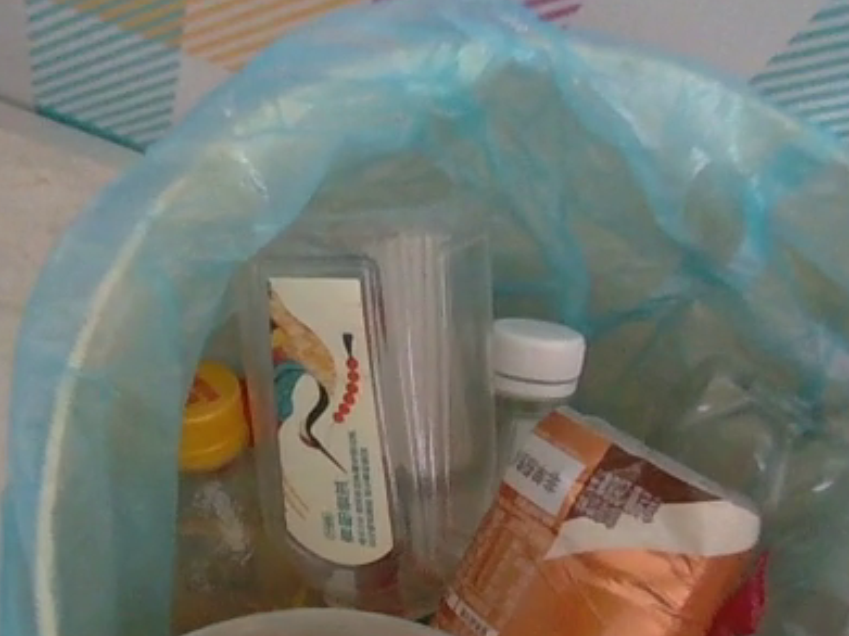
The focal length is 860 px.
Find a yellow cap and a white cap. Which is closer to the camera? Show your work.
Yellow cap: at (218, 422), depth ≈ 22.9 cm
White cap: at (535, 357), depth ≈ 27.1 cm
Compare the depths: 22.9 < 27.1
Closer to the camera: yellow cap
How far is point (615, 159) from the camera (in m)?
0.257
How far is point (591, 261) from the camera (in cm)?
29.6
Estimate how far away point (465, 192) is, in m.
0.266
